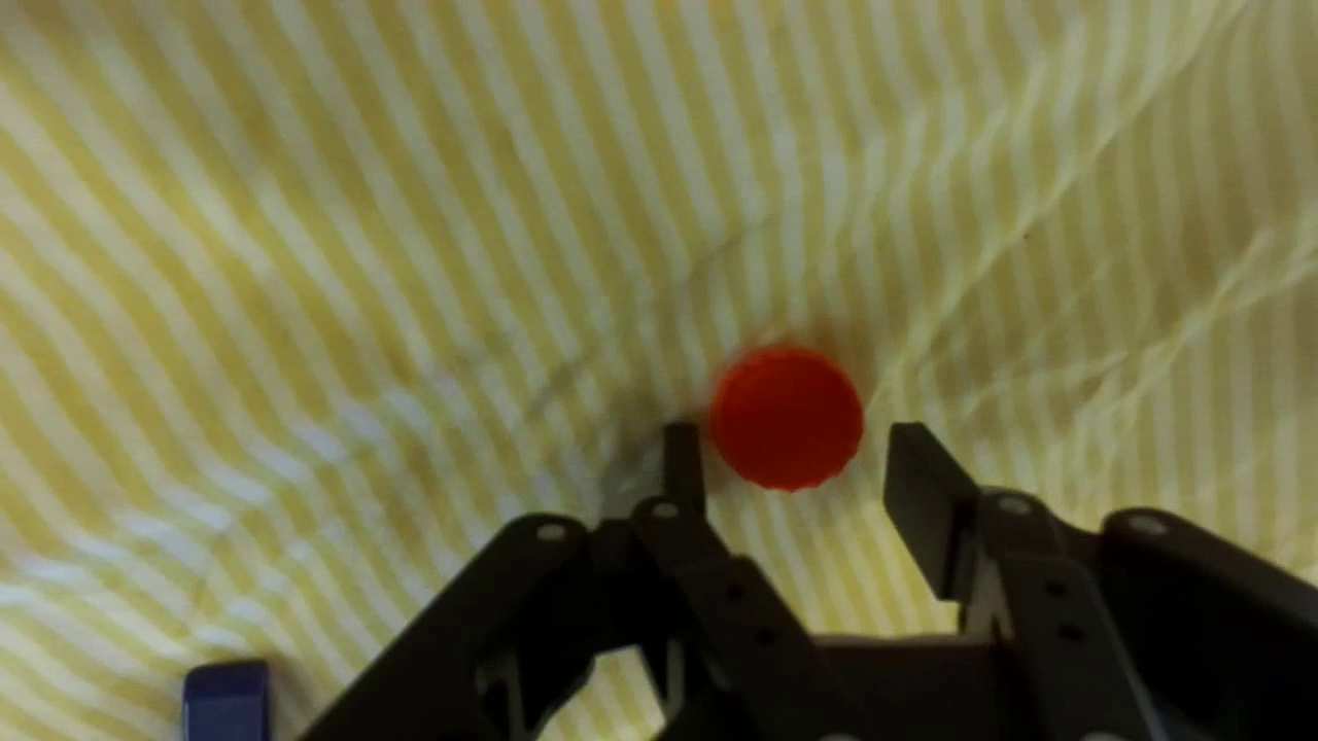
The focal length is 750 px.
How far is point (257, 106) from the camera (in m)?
0.113
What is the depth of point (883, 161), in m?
0.139
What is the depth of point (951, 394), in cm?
17.4
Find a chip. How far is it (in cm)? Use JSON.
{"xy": [788, 417], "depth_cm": 15.7}
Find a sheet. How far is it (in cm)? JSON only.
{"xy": [310, 310], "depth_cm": 12.9}
